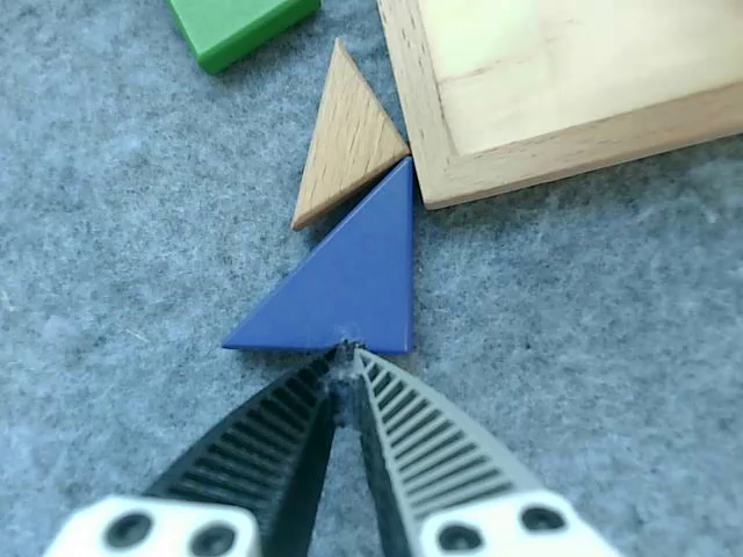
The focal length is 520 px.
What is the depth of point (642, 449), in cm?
12.0
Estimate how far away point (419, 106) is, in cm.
12.3
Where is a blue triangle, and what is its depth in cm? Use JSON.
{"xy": [344, 284], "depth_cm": 12.2}
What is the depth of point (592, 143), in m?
0.115
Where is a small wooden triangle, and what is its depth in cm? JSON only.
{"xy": [348, 134], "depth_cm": 12.5}
